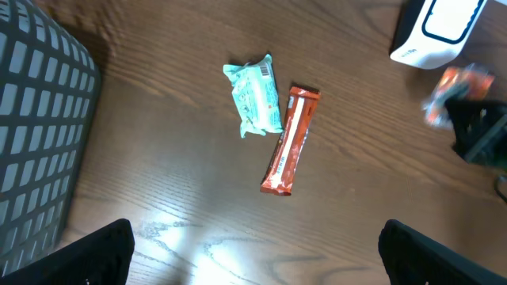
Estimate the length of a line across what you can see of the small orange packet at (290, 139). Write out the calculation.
Actual span ~ 17.9 cm
Edges: (274, 194), (305, 90)
Span in pixels = sqrt((305 - 274)**2 + (194 - 90)**2) = 109 px
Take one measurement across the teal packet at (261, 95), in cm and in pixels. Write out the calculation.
Actual span ~ 6.7 cm
Edges: (234, 100), (276, 93)
Span in pixels = sqrt((276 - 234)**2 + (100 - 93)**2) = 43 px
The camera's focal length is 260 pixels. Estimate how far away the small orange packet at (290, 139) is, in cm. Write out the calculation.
Distance from the camera = focal length * actual span / span in pixels = 260 * 17.9 / 109 = 42.7 cm
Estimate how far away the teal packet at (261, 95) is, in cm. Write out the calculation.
Distance from the camera = focal length * actual span / span in pixels = 260 * 6.7 / 43 = 40.5 cm
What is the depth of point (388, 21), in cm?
44.5
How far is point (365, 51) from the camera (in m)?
0.44
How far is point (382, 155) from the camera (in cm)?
45.5
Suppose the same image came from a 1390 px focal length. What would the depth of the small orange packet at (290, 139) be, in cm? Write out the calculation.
Distance from the camera = focal length * actual span / span in pixels = 1390 * 17.9 / 109 = 228.3 cm
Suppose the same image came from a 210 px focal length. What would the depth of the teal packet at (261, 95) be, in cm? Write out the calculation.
Distance from the camera = focal length * actual span / span in pixels = 210 * 6.7 / 43 = 32.7 cm
